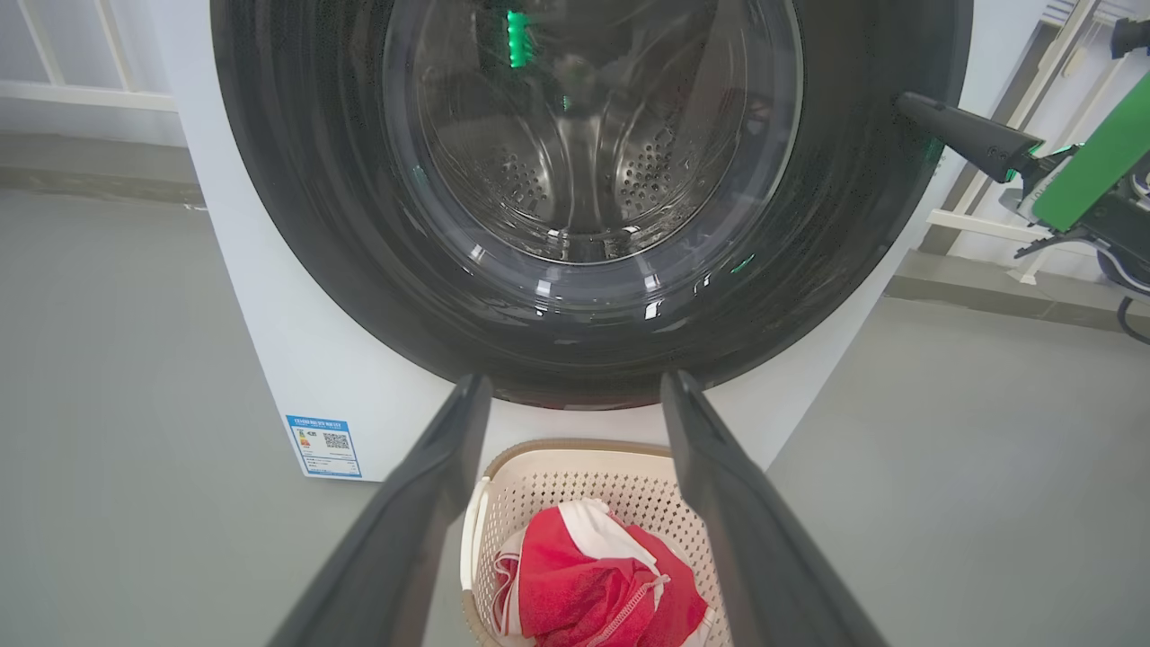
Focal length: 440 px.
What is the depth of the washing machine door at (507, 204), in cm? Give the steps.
True size ≈ 49.3 cm
Opposite edges: (263, 204), (915, 204)
Size in pixels = 915 - 263 = 652 px
Depth = focal length · true size / size in pixels = 440 · 49.3 / 652 = 33.3 cm
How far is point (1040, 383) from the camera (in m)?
1.137
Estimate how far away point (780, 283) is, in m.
0.378
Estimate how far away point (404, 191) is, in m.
0.364
